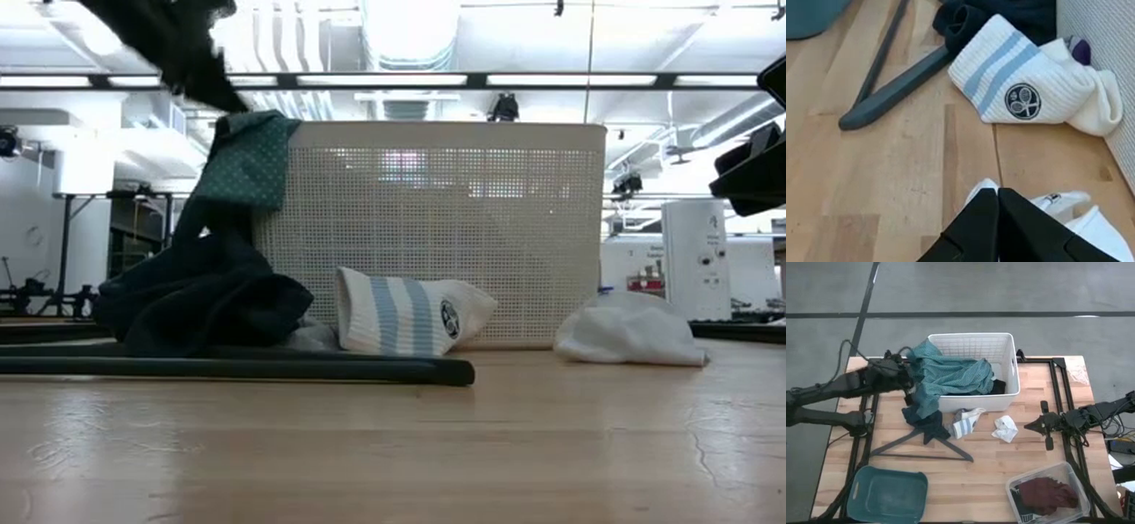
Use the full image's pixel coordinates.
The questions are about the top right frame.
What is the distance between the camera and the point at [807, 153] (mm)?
I'd say 325 mm.
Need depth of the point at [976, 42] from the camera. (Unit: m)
It's about 0.37 m away.
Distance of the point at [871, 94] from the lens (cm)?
I'd estimate 40 cm.
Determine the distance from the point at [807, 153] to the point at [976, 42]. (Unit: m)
Close to 0.19 m.
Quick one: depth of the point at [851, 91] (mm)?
It's 402 mm away.
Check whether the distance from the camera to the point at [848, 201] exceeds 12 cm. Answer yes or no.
yes
